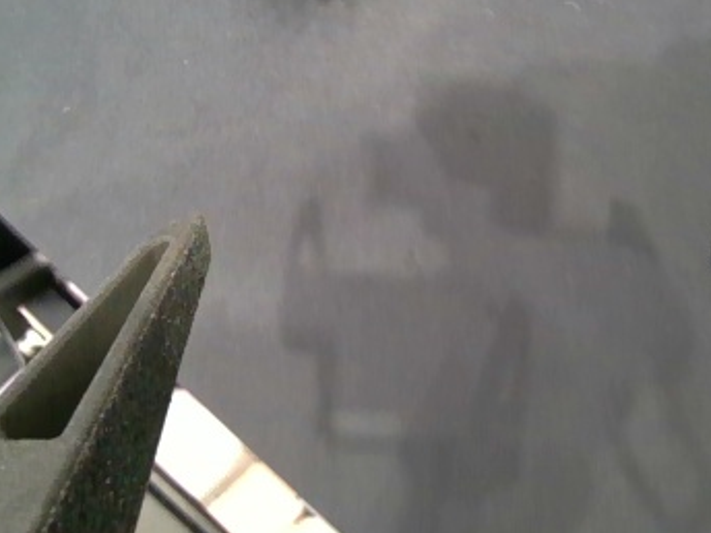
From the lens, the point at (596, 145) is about 205 millimeters away.
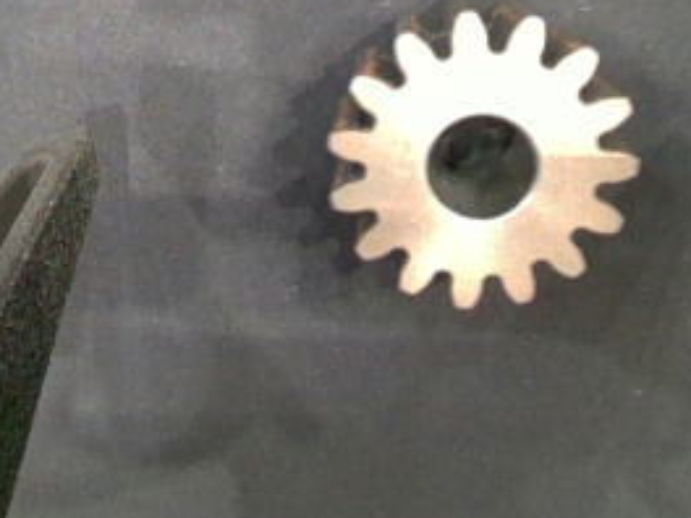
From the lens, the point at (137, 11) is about 132 millimeters away.
